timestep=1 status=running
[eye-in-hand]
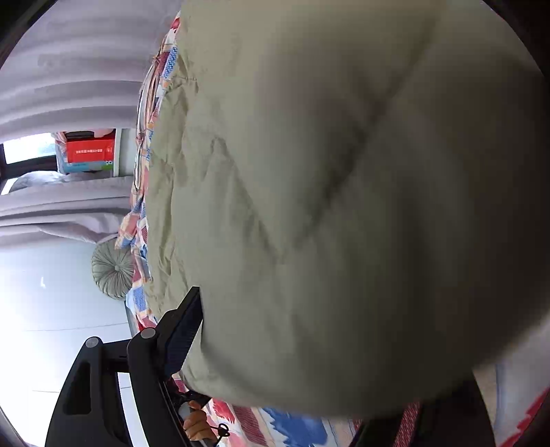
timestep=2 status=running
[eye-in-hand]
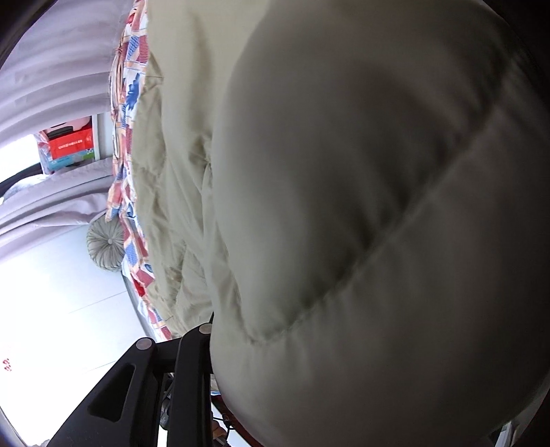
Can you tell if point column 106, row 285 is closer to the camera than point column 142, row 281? Nope.
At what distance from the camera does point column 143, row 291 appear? 31.9 in.
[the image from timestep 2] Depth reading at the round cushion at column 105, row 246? 37.9 in.
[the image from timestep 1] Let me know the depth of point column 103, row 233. 36.1 in.
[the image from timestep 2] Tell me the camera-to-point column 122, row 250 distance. 39.4 in.
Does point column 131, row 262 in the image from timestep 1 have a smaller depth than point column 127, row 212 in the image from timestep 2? Nope.
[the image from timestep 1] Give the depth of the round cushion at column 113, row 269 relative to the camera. 36.0 in.
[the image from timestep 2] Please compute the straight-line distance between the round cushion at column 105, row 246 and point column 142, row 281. 18.9 in.
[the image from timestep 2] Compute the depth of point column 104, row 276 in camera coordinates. 37.0 in.
